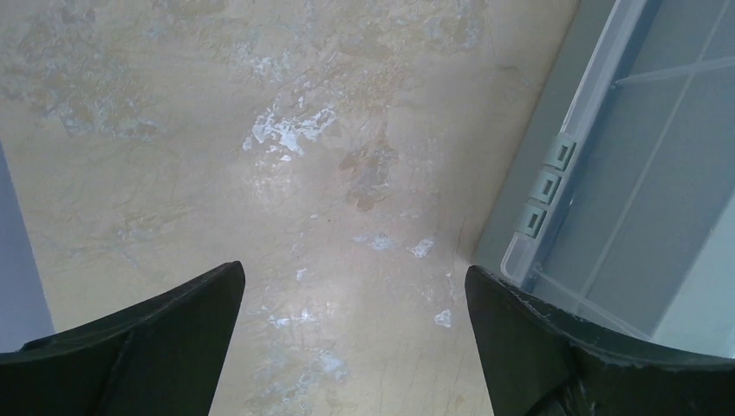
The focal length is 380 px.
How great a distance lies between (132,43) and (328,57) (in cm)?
15.0

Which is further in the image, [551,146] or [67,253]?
[67,253]

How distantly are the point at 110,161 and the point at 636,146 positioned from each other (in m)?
0.36

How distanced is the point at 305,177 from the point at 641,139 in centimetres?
22.6

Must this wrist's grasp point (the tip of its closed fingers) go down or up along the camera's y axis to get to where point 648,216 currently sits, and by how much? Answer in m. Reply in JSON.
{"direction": "up", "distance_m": 0.021}

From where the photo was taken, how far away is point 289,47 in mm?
290

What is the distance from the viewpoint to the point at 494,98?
1.007ft

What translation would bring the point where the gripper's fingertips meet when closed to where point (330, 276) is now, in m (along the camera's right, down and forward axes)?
(-0.029, 0.033, 0.176)

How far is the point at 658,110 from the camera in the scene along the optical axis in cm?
17.4

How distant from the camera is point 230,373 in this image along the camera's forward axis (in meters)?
0.34

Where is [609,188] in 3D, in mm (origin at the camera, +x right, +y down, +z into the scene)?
(119, -11, 186)

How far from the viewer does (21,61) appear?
0.926 ft

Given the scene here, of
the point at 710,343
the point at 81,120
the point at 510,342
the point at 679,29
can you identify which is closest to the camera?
the point at 510,342

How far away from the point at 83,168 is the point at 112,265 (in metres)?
0.08

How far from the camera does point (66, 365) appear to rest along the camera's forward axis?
6.1cm

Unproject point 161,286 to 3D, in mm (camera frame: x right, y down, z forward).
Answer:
(-181, 66, 318)

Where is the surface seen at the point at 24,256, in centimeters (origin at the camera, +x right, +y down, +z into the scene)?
(-29.0, 4.0, 30.8)

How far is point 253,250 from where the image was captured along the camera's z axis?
31.7 cm

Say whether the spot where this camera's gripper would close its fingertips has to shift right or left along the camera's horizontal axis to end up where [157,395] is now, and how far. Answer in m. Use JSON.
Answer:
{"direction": "left", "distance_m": 0.044}

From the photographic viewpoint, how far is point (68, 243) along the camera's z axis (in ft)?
1.01

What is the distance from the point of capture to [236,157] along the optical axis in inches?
11.94

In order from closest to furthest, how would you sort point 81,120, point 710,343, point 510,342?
point 510,342
point 710,343
point 81,120

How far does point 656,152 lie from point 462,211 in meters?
0.16

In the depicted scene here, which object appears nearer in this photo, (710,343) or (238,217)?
(710,343)

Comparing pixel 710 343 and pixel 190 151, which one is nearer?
pixel 710 343

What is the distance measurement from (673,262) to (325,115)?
240 mm

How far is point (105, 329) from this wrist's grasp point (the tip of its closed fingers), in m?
0.08
